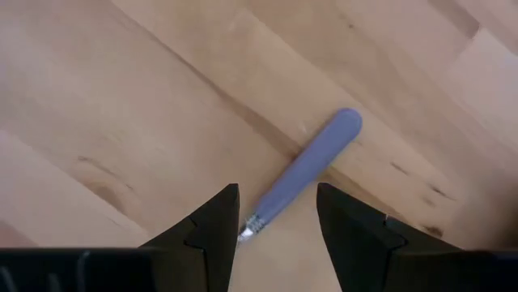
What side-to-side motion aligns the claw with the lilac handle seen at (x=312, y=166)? right by 1.0 in
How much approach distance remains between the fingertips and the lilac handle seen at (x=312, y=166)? 2.3 in
